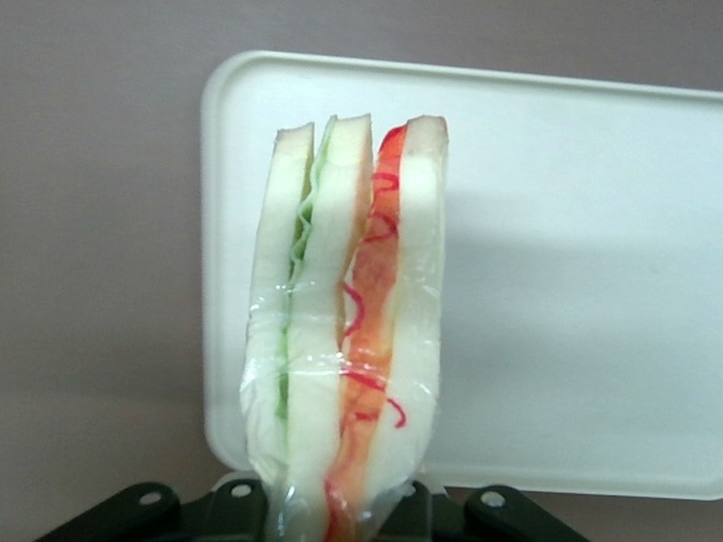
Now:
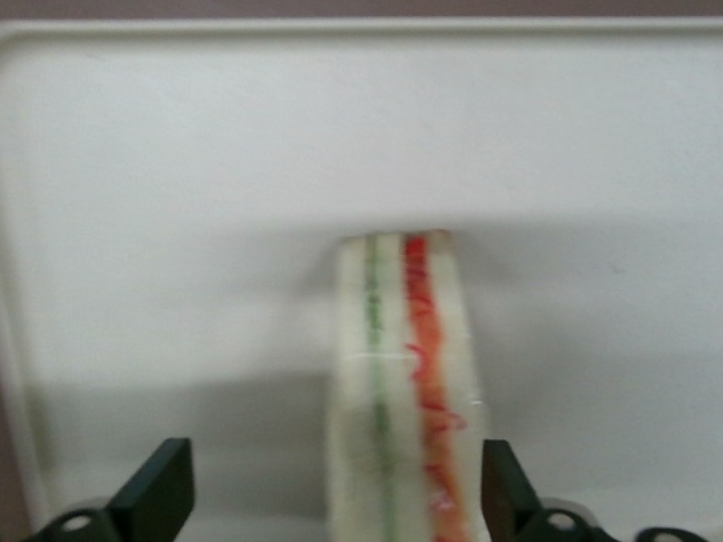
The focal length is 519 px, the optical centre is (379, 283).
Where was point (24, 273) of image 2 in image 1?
[229, 222]
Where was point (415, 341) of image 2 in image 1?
moved
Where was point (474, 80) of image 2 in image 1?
[568, 121]
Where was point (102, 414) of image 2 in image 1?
hidden
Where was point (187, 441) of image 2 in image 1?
on the gripper
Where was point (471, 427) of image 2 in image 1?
moved
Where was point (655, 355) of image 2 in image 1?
[676, 339]
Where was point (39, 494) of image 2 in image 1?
[207, 385]
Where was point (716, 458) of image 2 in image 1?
[714, 426]
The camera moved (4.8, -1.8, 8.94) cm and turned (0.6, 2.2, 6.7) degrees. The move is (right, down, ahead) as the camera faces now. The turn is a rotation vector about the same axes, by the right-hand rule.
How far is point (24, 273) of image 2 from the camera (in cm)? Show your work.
Match in image 1: (229, 222)
Lens distortion: small
With the camera's turn undone = (229, 222) rotated by (-0.6, -2.2, -6.7) degrees = (201, 246)
Shift in x = 201 - 24 = 177 px
Pixels from centre = 201 - 379 = -178 px
Depth = (focal length * move right - pixels from centre * move ahead) / shift = (519 * 4.8 - (-178) * 8.94) / 177 = (2491.2 - (-1591.32)) / 177 = 4082.52 / 177 = 23.1 cm
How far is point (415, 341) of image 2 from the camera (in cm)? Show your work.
Match in image 1: it moved, so can't triangulate
Depth by eye: about 18.6 cm
